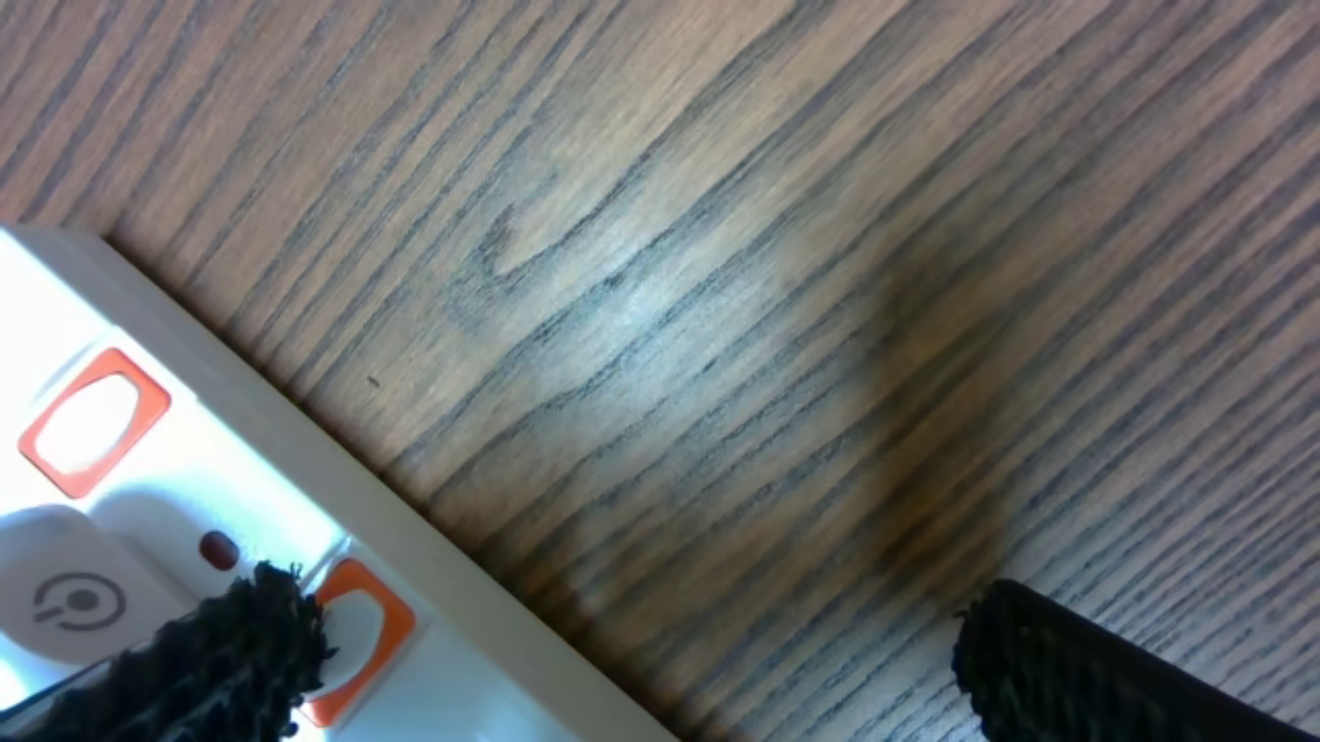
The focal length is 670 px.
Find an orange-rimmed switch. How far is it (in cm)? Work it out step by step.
Position in the image: (108, 409)
Edges: (45, 472), (142, 372)
Size in pixels = sqrt((142 - 45)^2 + (472 - 372)^2) = 139 px
Physical size ≈ 2.1 cm
Depth = focal length * physical size / size in pixels = 670 * 2.1 / 139 = 10.1 cm
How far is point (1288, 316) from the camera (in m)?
0.10
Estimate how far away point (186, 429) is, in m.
0.11
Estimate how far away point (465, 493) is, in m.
0.12
